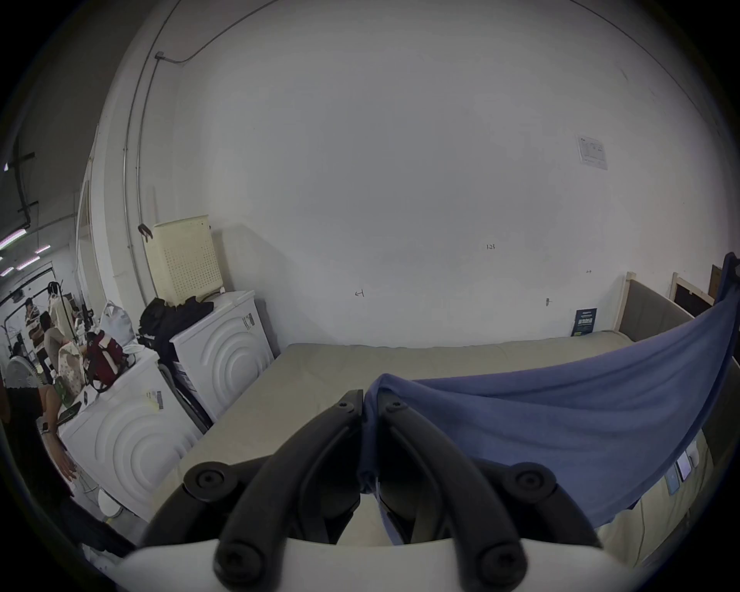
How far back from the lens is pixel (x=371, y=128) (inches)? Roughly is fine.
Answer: Approximately 32 inches
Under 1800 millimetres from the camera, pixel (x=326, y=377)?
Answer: Yes
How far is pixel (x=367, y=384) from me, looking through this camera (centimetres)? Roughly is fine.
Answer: Approximately 83 centimetres
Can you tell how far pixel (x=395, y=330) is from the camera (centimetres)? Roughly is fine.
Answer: Approximately 113 centimetres
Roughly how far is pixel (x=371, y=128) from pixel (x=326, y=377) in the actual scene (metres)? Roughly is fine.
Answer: Approximately 1.13 metres
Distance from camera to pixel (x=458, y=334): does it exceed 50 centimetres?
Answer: Yes
